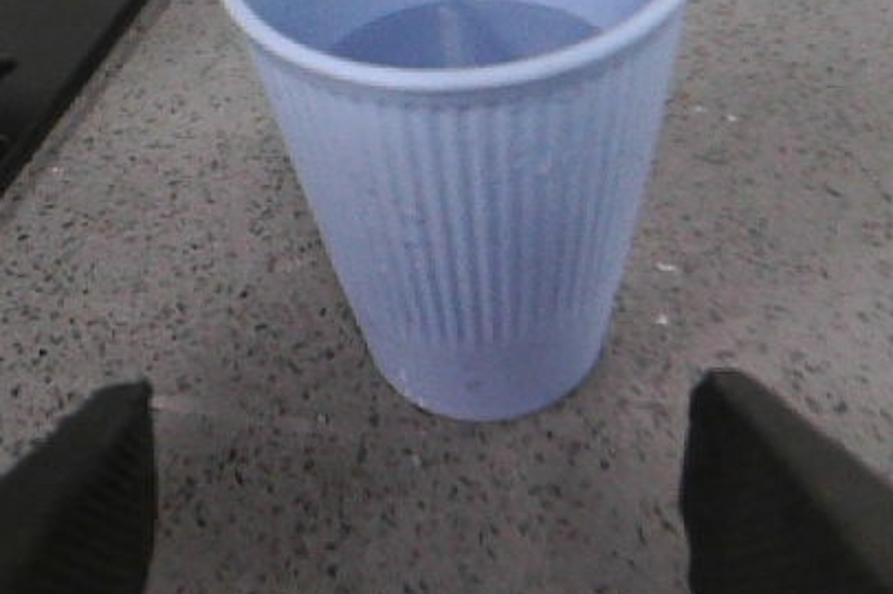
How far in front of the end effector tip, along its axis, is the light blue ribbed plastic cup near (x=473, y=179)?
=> 6.1 cm.
